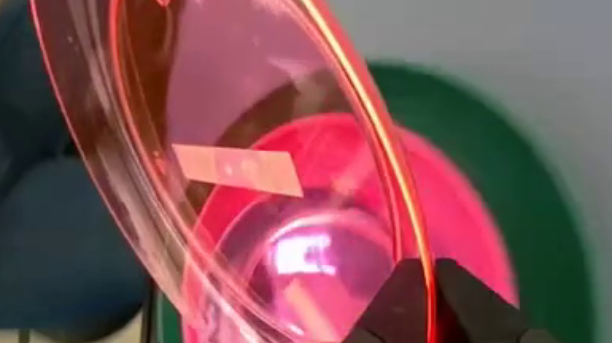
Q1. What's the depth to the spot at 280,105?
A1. Its depth is about 14.3 cm.

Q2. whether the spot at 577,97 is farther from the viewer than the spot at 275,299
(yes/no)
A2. yes

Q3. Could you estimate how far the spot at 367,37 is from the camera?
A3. About 32.5 cm from the camera.

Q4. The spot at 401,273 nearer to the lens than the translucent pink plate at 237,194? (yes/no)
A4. yes

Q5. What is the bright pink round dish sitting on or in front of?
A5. It's on top of a larger green round item.

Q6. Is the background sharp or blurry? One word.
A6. Blurry

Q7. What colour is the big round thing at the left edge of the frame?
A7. dark blue

